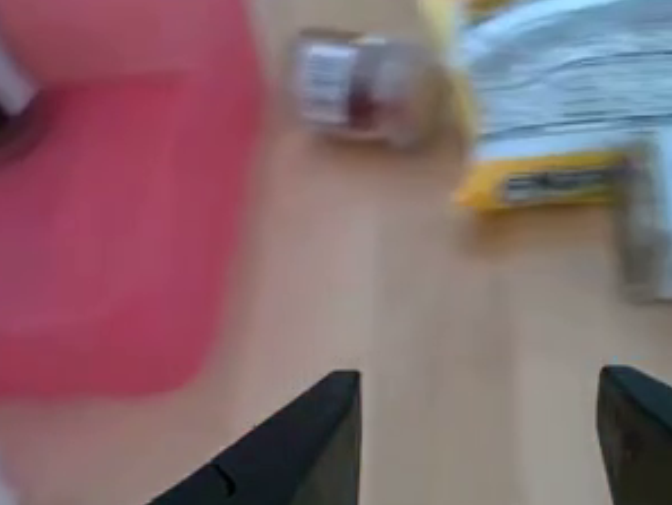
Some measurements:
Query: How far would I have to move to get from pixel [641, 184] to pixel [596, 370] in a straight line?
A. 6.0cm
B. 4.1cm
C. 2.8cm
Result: A.
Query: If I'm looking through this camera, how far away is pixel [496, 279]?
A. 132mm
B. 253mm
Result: B.
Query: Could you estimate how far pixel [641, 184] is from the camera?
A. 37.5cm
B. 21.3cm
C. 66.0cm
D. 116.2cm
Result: B.
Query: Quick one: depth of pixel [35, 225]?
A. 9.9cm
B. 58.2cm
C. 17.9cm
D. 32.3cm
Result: D.
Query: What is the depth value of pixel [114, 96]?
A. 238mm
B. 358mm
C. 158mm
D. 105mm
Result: B.
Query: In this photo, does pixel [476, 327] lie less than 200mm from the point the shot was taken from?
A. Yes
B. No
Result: B.
